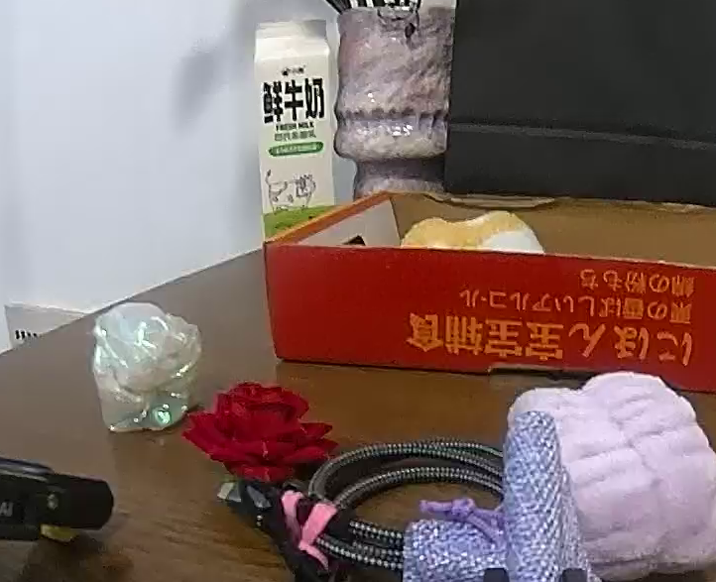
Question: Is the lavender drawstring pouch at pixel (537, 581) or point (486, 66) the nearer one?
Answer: lavender drawstring pouch at pixel (537, 581)

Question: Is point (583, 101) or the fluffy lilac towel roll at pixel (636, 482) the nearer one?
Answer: fluffy lilac towel roll at pixel (636, 482)

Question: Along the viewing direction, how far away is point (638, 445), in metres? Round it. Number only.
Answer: 0.21

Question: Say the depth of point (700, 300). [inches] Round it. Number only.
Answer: 13

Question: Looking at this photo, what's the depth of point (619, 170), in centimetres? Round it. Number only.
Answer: 58

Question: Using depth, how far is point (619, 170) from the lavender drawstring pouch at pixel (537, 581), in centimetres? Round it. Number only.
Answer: 52

